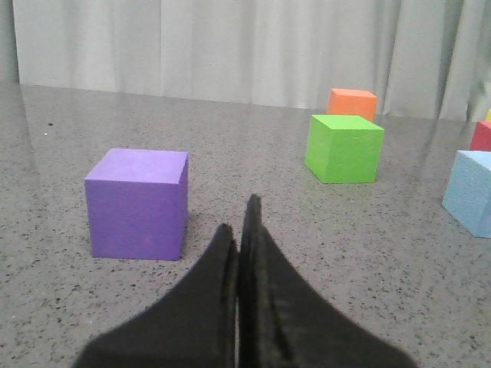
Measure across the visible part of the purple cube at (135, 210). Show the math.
Physical size ≈ 8.2 cm
Edges: (133, 258), (138, 149)
Size in pixels = √((138 - 133)² + (258 - 149)²) = 109 px
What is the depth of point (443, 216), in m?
0.356
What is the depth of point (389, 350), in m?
0.060
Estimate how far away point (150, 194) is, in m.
0.243
